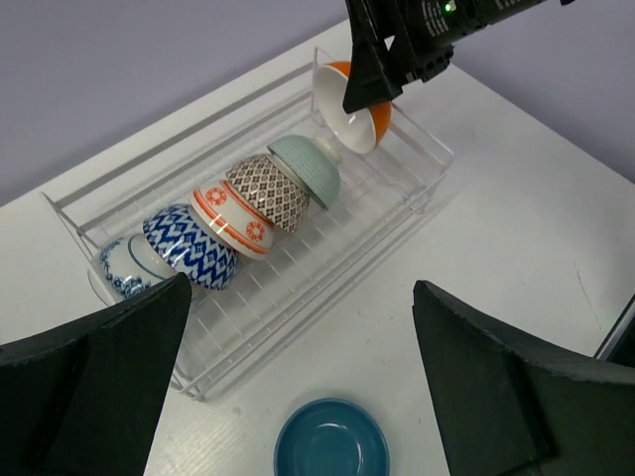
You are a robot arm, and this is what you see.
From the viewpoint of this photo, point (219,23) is 60.8 centimetres away.
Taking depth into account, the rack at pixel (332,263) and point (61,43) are 43.7 centimetres apart.
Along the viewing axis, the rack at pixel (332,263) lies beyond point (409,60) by 18.8 centimetres.
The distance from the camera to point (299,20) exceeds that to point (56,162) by 15.5 centimetres.
